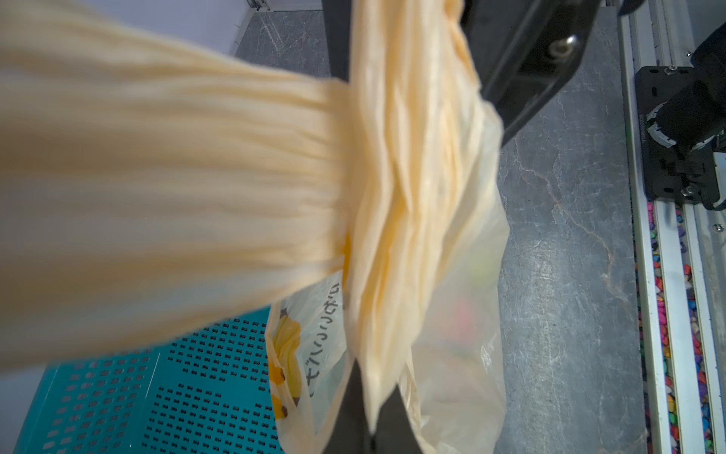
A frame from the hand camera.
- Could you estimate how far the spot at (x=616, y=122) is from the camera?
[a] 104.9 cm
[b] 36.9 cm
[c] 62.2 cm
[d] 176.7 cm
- b
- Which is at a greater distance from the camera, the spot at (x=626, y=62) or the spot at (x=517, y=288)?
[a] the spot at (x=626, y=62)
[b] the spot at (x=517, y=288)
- a
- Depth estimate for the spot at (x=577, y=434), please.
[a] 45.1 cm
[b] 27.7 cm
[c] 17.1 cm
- b
